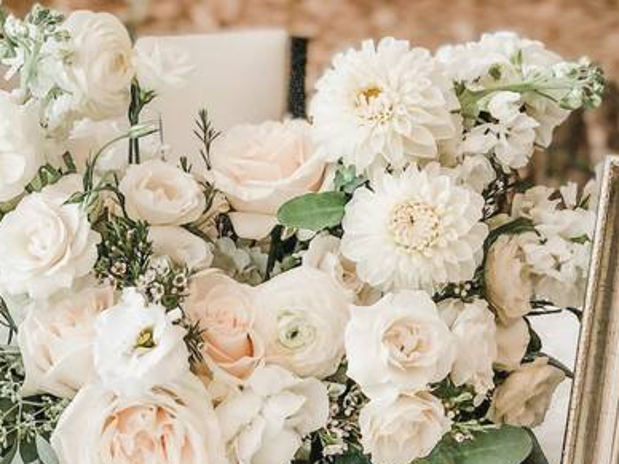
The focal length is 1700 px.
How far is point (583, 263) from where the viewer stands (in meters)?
1.15

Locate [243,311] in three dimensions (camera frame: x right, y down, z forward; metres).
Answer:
(-0.04, 0.05, 1.11)

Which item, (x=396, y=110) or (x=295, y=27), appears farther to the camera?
(x=295, y=27)

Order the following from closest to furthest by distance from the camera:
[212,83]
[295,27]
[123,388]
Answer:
[123,388]
[212,83]
[295,27]

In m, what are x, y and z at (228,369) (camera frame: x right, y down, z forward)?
(-0.05, 0.09, 1.10)

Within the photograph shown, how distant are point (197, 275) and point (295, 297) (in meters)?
0.07

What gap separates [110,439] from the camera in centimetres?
105

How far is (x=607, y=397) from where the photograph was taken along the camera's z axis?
1101 millimetres

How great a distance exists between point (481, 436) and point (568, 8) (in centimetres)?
245

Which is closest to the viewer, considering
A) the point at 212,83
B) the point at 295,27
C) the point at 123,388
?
the point at 123,388

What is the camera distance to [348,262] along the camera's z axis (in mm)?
1154

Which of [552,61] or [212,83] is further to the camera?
[212,83]

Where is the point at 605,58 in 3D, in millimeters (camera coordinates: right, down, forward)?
(525, -309, 3060)

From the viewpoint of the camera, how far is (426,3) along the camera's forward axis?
11.6ft

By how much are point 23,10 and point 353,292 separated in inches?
101

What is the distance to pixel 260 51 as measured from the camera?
177cm

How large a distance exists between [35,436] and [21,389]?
32 mm

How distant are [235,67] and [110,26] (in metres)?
0.64

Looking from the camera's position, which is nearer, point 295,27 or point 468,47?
point 468,47

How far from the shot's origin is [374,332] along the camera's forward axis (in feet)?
3.51

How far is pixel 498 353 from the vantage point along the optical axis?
3.80 feet

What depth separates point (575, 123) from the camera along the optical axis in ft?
9.68

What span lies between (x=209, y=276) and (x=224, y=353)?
54mm
